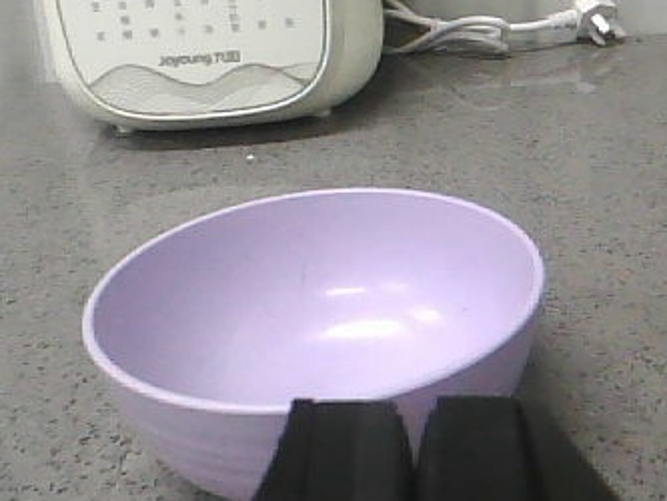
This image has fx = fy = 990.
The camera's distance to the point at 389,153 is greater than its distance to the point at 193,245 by 0.217 meters.
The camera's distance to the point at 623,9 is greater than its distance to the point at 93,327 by 0.446 meters.
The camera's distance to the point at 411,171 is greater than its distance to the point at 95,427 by 0.183 meters.
